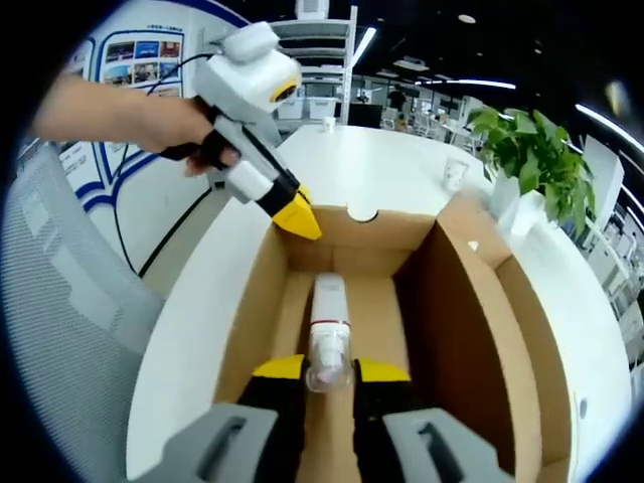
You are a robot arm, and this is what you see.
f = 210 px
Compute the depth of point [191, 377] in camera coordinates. It's 14.4 cm away.
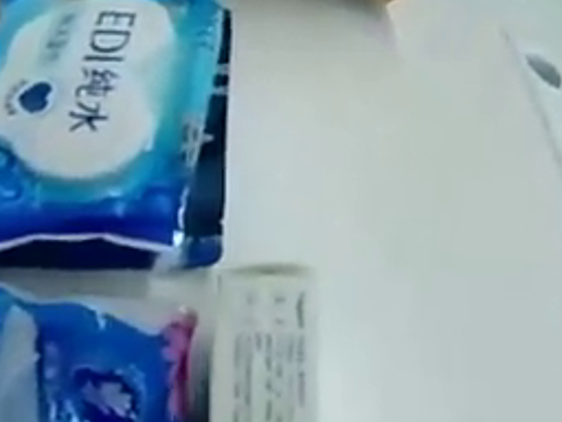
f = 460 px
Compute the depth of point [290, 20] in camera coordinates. It's 27.4 cm away.
